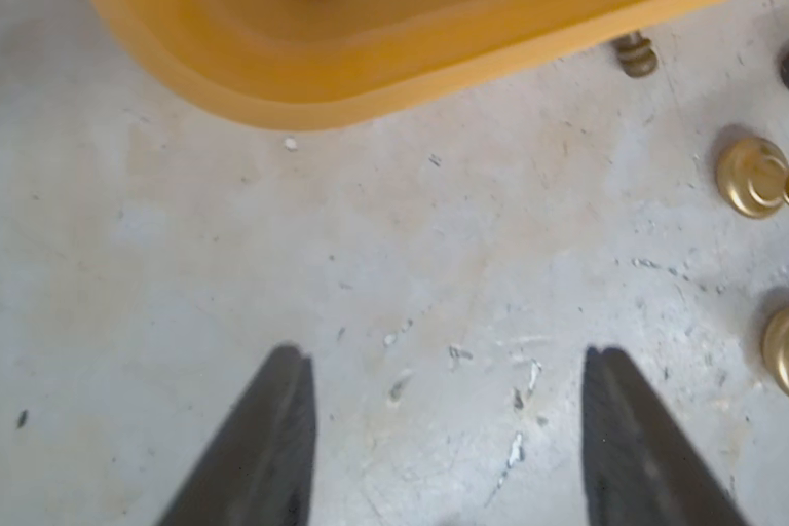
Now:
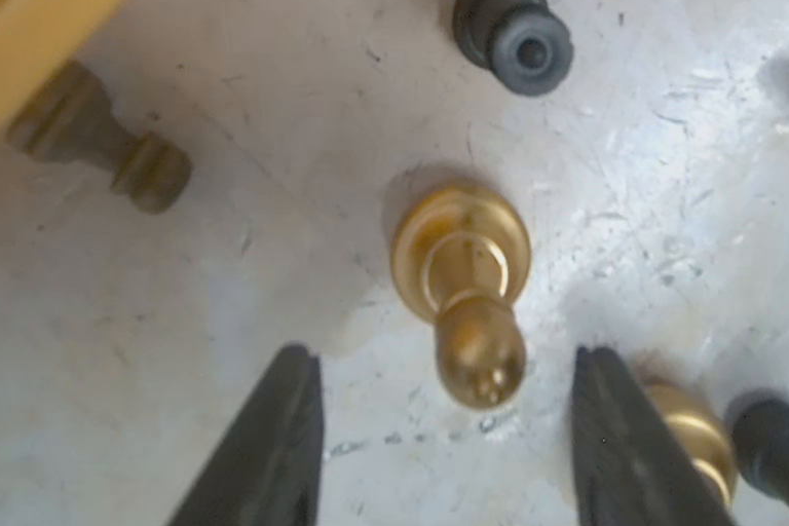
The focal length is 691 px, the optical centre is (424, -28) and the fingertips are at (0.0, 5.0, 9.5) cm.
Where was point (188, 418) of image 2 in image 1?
[580, 201]
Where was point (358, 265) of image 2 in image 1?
[693, 162]
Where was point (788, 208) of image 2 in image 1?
out of view
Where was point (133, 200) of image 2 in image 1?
[622, 67]
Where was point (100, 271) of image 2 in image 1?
[576, 96]
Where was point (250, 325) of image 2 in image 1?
[632, 165]
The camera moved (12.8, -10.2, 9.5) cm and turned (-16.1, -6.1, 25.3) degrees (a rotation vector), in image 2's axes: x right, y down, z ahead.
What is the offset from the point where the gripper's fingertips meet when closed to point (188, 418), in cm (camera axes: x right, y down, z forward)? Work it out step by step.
In image 1: (580, 201)
Lens distortion: small
Corrected for the turn = (580, 201) rotated by (16.1, 6.1, -25.3) degrees = (692, -94)
Parallax in y = -94 − 418 = -512 px
Pixels from centre = -94 − (-28) = -66 px
Depth = (focal length × move down − pixels from centre × move ahead) / parallax = (691 × (-10.2) − (-66) × 9.5) / (-512) = (-7048.2 − (-627)) / (-512) = -6421.2 / (-512) = 12.5 cm
Right of the camera ≈ -4.3 cm
Down from the camera ≈ 7.6 cm
Offset = (right, down, depth) − fingertips = (-4.3, 7.6, 12.5) − (0.0, 5.0, 9.5) = (-4.3, 2.6, 3.0) cm
Between the fingers? no
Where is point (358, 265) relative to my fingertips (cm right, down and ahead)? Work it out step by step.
In image 1: (693, 162)
Lens distortion: small
Corrected for the turn = (693, 162) rotated by (16.1, 6.1, -25.3) degrees = (792, -180)
Parallax in y = -180 − 265 = -445 px
Pixels from centre = -180 − (-28) = -152 px
Depth = (focal length × move down − pixels from centre × move ahead) / parallax = (691 × (-10.2) − (-152) × 9.5) / (-445) = (-7048.2 − (-1444)) / (-445) = -5604.2 / (-445) = 12.6 cm
Right of the camera ≈ -1.2 cm
Down from the camera ≈ 5.0 cm
Offset = (right, down, depth) − fingertips = (-1.2, 5.0, 12.6) − (0.0, 5.0, 9.5) = (-1.2, 0.0, 3.1) cm
Between the fingers? no
